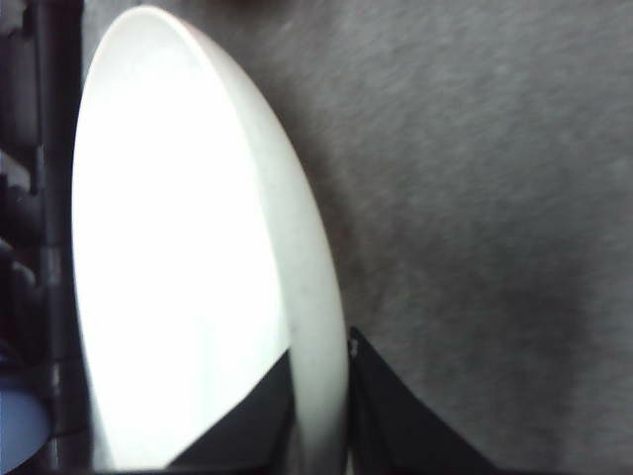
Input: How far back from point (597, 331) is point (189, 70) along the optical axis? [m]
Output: by 0.046 m
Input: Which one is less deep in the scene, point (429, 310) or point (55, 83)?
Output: Point (429, 310), I think.
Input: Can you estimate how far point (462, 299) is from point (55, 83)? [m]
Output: Estimated: 0.239 m.
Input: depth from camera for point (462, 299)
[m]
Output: Roughly 0.129 m from the viewpoint.
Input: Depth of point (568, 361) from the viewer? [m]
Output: Estimated at 0.114 m.
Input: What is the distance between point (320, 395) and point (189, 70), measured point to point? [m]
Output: approx 0.122 m
